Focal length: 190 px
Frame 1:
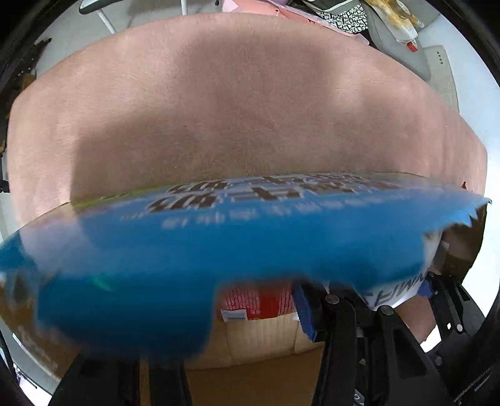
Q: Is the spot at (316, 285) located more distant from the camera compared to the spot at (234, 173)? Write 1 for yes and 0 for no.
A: 0
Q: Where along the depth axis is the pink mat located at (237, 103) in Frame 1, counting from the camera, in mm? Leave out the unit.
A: 115
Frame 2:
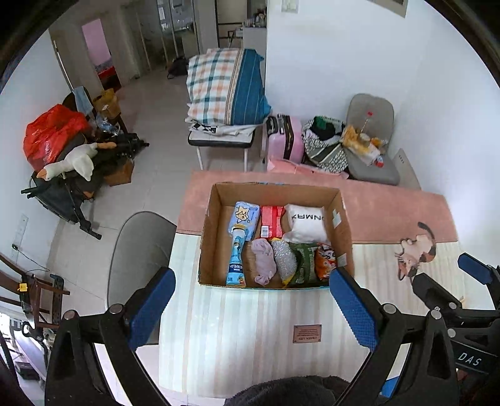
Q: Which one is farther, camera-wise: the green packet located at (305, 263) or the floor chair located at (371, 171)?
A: floor chair
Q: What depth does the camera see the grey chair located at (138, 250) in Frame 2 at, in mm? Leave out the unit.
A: 447
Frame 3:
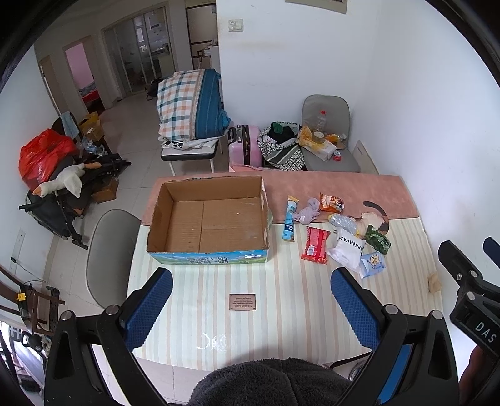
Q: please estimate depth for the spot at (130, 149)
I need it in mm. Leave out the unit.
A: 2125
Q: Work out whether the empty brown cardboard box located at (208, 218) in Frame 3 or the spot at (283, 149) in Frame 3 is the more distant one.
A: spot at (283, 149) in Frame 3
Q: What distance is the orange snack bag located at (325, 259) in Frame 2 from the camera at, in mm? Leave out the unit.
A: 440
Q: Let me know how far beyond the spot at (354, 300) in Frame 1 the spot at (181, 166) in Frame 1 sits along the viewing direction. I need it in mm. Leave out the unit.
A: 50
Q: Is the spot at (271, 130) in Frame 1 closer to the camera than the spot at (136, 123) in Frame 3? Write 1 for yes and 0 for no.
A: 1
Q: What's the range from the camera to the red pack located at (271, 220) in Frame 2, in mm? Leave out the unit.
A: 527
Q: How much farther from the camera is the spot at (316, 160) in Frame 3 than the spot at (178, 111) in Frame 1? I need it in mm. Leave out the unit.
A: 1161
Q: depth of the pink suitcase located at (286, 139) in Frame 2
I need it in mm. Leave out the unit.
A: 1109
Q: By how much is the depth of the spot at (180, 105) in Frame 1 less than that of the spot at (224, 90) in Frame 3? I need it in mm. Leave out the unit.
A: 1074
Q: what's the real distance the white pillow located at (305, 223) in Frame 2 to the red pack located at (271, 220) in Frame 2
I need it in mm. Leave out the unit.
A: 93
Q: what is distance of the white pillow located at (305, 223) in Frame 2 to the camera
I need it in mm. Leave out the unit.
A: 491
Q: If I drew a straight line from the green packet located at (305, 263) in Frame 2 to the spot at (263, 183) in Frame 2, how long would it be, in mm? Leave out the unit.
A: 226
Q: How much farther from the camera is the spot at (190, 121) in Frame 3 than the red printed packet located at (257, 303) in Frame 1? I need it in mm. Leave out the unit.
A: 1115
